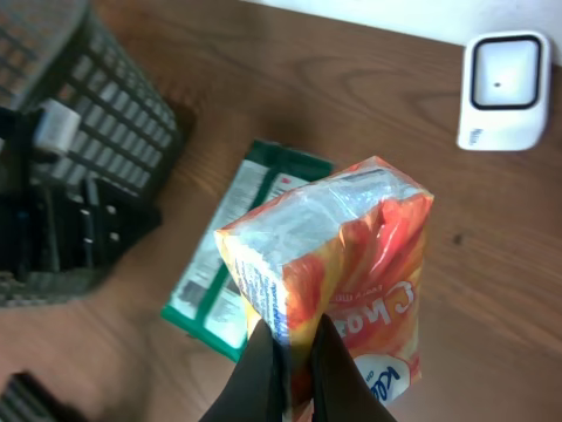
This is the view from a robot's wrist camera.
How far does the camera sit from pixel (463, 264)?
45.7 cm

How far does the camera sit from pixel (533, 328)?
41.4 cm

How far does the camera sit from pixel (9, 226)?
26.1 cm

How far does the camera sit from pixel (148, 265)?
59.7 cm

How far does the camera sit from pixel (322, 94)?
59.3 cm

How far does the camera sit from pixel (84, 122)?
45.0 cm

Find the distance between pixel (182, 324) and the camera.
53.4 cm

